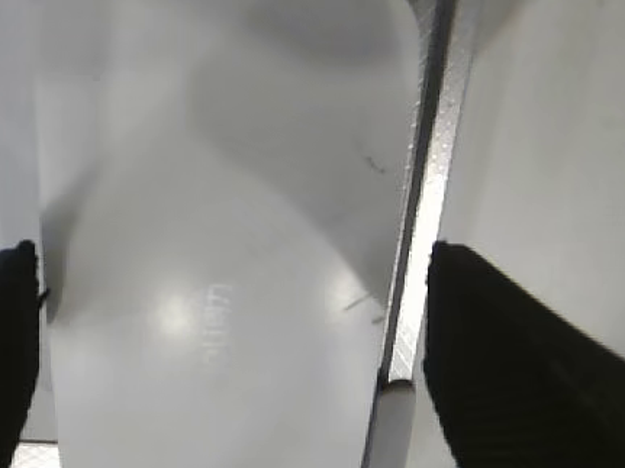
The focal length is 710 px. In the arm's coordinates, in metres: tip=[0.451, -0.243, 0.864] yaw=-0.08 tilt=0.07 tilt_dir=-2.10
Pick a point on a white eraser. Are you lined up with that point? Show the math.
White eraser: pixel (225, 231)
Going straight down, the gripper lands at: (228, 274)
Gap right in the picture ≈ -0.001 m
Gap up in the picture ≈ 0.008 m
Picture right, in the arm's axes = (cos(yaw), sin(yaw)) = (cos(-0.08), sin(-0.08)) = (0.997, -0.080)
Picture up, in the arm's axes = (-sin(yaw), cos(yaw)) = (0.080, 0.997)
Move = gap right * picture right + gap up * picture up = -0.001 * (0.997, -0.080) + 0.008 * (0.080, 0.997) = (0.000, 0.008) m
Goal = tip + move = (0.451, -0.243) + (0.000, 0.008) = (0.451, -0.235) m
Length of the move = sqrt(0.000^2 + 0.008^2) = 0.008 m
Lined up (within 0.02 m)? 0.008 < 0.02, so yes
